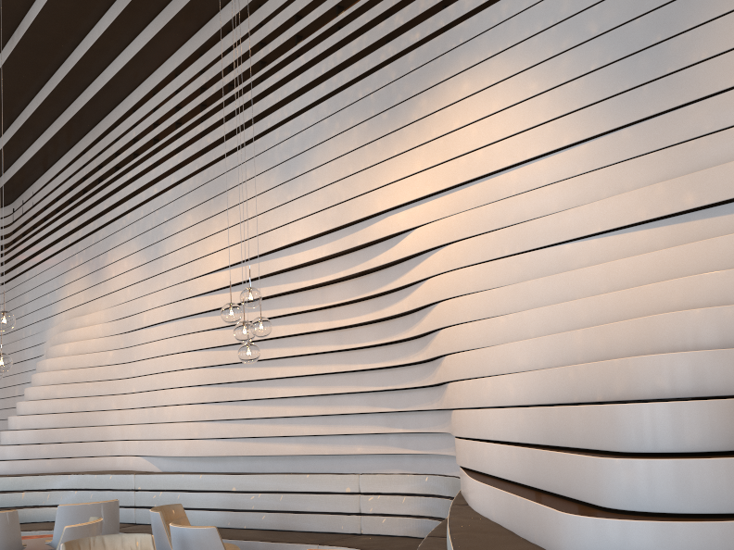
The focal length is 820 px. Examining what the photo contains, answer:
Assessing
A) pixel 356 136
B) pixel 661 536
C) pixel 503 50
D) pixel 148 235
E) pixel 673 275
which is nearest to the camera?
pixel 661 536

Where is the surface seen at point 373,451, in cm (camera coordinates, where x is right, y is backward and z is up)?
(6, -699, -153)

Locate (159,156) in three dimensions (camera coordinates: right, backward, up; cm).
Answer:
(-227, -900, 130)

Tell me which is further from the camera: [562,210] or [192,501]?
[192,501]

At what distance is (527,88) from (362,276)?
209cm

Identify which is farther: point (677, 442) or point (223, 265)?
point (223, 265)

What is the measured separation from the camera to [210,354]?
805 centimetres

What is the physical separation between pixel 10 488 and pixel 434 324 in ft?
20.3

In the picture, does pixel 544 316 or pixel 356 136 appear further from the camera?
pixel 356 136

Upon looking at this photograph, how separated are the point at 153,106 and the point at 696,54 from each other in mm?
6764

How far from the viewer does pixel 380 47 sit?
6244 millimetres

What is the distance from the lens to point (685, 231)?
4066mm

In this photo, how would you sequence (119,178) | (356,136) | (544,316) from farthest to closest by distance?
(119,178)
(356,136)
(544,316)

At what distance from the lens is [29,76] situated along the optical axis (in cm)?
1013

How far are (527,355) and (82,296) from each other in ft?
25.7

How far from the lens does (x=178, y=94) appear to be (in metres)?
8.92

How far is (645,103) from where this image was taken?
4329 mm

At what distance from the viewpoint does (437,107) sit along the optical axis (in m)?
5.55

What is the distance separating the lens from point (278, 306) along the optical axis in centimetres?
727

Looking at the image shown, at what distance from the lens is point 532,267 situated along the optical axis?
189 inches

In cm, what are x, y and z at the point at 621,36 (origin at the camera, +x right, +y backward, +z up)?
(134, -447, 125)

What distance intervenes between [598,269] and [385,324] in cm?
238

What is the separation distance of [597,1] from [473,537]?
298cm
